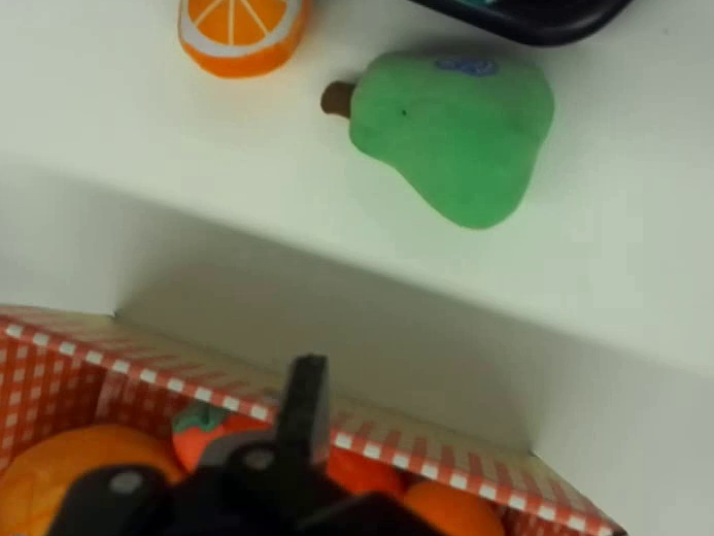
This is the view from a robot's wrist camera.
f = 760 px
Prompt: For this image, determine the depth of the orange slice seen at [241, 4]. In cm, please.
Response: 30.5 centimeters.

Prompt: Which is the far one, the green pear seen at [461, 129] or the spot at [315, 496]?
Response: The green pear seen at [461, 129].

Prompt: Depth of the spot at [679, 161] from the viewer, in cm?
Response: 32.1 centimeters.

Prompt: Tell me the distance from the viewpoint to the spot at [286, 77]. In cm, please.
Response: 34.6 centimeters.

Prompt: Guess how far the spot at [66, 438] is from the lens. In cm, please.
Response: 33.0 centimeters.

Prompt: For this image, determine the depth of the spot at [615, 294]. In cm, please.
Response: 33.5 centimeters.

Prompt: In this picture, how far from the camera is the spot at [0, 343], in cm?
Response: 31.9 centimeters.

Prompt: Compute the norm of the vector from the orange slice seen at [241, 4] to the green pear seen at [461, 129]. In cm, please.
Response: 10.3 centimeters.

